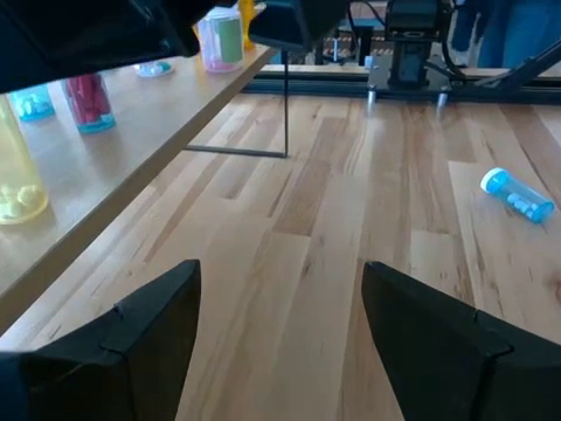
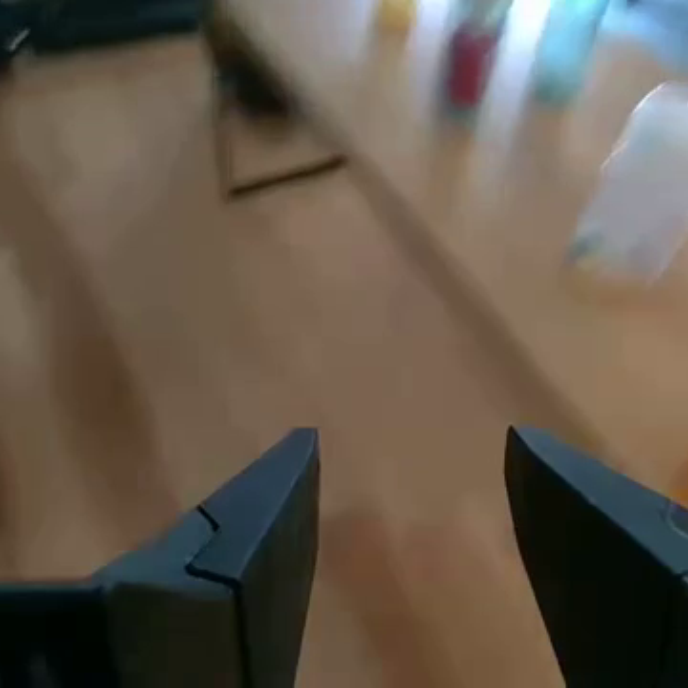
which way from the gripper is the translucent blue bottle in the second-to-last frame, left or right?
right
